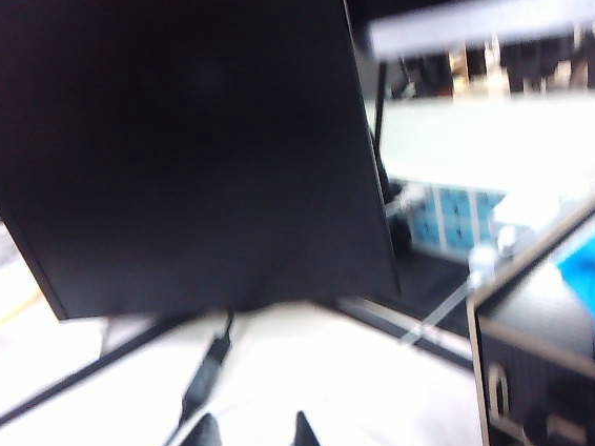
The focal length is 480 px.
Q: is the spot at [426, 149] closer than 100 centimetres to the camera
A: Yep.
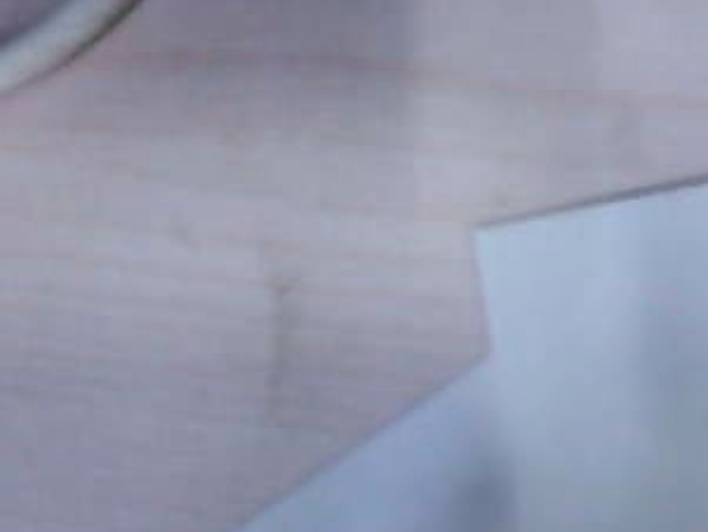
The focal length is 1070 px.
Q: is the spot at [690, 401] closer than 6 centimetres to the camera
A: Nope.
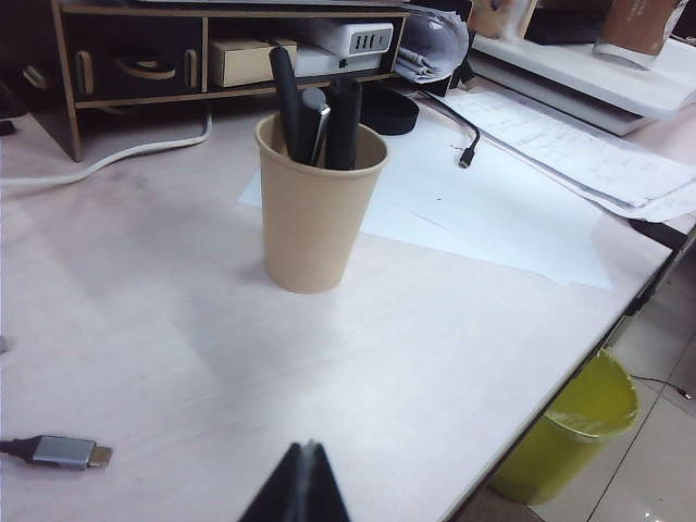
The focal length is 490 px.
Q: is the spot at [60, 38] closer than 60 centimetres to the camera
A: Yep.
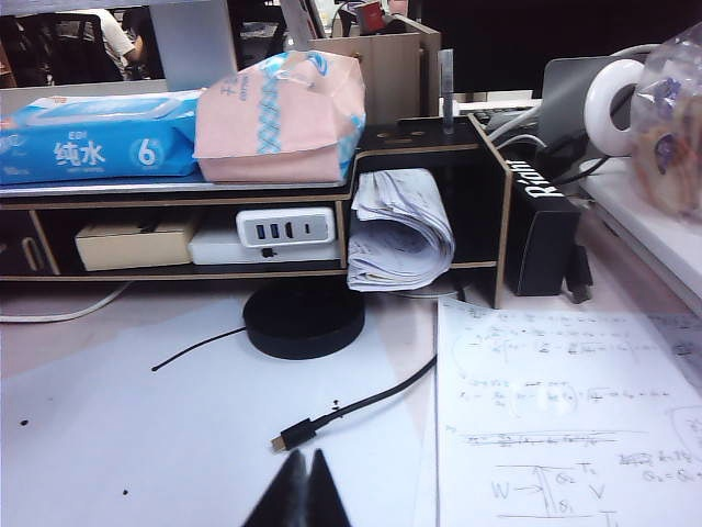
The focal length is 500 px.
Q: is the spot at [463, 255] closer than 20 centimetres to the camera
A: Nope.
